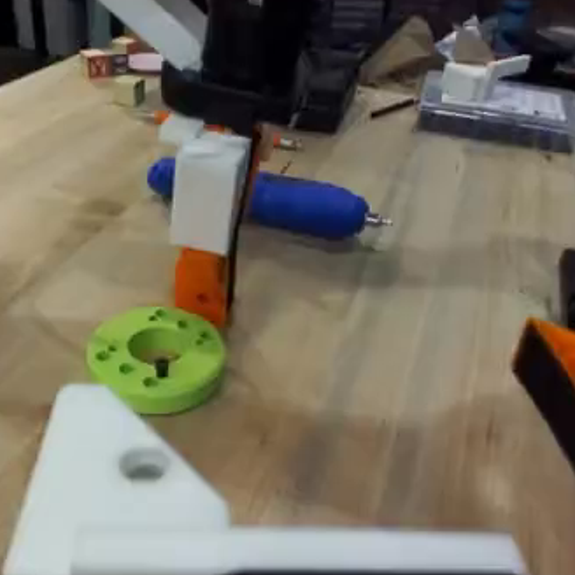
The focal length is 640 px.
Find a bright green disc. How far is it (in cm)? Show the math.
Pixel: (155, 346)
Edge pixels: (86, 361), (225, 361)
Apparent size = 225 - 86 = 139 px
True size ≈ 8.6 cm
Distance = focal length · true size / apparent size = 640 · 8.6 / 139 = 39.6 cm
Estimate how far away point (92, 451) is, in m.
0.124
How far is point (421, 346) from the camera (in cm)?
45.8
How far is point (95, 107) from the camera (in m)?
0.814
